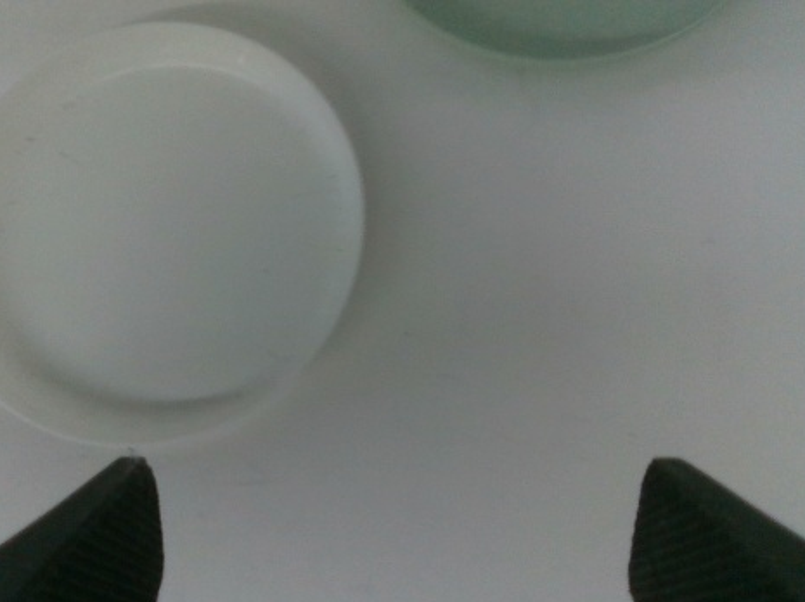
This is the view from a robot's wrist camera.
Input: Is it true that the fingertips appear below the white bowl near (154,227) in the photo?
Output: Yep
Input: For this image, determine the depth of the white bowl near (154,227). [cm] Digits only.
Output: 34.6
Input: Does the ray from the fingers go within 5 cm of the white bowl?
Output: Nope
